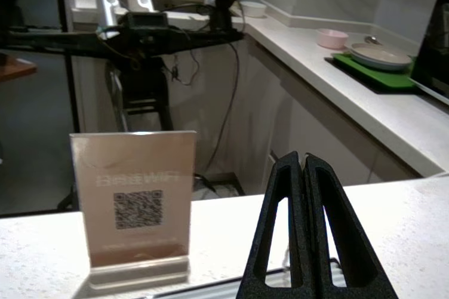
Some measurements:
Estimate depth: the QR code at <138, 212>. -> Around 375 millimeters.
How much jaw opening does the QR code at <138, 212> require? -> My estimate is 43 millimeters.
